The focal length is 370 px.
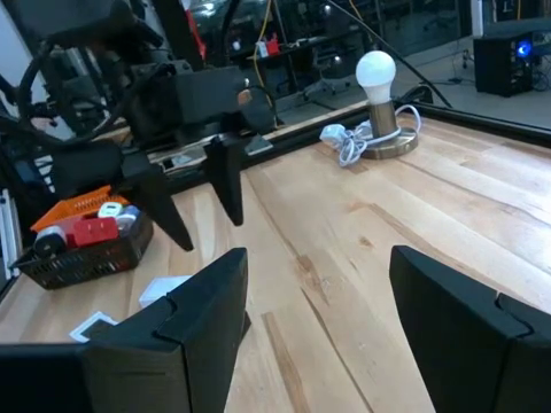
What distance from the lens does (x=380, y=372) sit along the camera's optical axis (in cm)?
25.2

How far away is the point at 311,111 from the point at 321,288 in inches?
141.04

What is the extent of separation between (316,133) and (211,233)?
1.115 ft

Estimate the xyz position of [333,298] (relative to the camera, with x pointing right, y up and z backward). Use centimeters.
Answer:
(5.1, -8.1, -33.0)

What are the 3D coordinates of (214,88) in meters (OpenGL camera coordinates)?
(-0.043, 0.083, -0.267)

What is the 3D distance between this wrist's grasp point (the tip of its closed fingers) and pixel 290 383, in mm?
191

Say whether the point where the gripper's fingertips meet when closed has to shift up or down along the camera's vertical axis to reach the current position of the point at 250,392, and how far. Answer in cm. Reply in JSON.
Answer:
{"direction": "down", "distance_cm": 11.6}

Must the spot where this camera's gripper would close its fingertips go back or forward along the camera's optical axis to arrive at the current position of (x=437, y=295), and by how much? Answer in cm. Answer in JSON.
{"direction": "back", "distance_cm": 3.1}

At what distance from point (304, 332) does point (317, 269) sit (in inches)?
3.28

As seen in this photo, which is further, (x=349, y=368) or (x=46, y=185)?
(x=46, y=185)

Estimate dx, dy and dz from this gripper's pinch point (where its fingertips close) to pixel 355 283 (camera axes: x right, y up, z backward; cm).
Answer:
(5.7, -5.3, -23.0)

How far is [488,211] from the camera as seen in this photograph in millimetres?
375

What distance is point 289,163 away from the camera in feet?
2.208

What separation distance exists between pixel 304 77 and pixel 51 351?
432.7 cm

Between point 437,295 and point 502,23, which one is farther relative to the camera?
point 502,23

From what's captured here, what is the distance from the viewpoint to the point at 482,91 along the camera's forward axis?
325.6 centimetres

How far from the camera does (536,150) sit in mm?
456

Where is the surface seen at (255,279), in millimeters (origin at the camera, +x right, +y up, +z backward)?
(-20, -75, -392)

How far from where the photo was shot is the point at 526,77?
117.04 inches

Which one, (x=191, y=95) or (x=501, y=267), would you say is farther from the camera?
(x=501, y=267)

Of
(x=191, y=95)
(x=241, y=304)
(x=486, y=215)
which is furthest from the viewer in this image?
(x=486, y=215)

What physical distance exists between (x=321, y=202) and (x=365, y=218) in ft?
0.272

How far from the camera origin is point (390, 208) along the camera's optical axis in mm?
438

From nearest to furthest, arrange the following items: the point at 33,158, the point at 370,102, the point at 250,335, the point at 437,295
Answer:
the point at 437,295, the point at 250,335, the point at 370,102, the point at 33,158

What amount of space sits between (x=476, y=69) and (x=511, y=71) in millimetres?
344

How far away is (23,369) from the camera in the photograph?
0.119ft

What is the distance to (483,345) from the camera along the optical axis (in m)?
0.063
